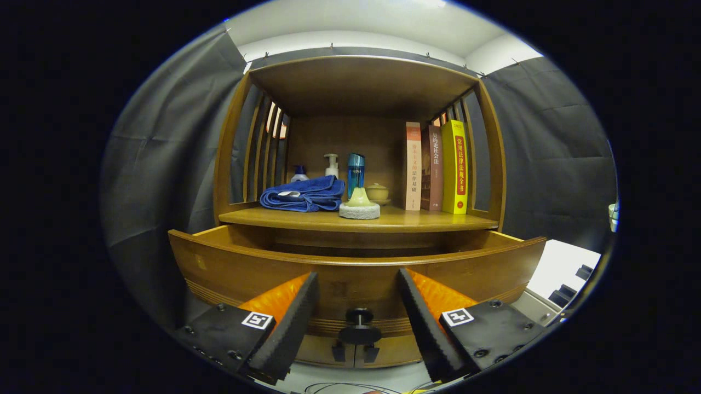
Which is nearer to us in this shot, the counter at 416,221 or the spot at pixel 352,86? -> The counter at 416,221
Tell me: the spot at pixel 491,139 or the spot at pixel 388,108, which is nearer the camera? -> The spot at pixel 491,139
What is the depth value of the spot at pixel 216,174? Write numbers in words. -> Twenty-seven centimetres
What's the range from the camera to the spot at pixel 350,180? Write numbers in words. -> Fifty-seven centimetres
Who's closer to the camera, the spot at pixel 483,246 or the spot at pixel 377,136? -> The spot at pixel 483,246
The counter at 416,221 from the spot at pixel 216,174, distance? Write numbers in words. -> Forty centimetres
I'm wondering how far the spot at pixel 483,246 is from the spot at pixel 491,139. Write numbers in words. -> Twenty-six centimetres
